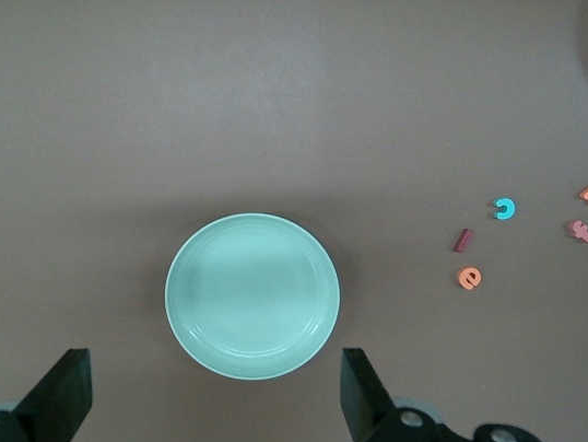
Find the true width of the green plate. Answer in inches. Leave out the unit.
=> 7.7
Along the viewing direction, how far away is the green plate, in inches? Leave out the unit.
=> 19.5
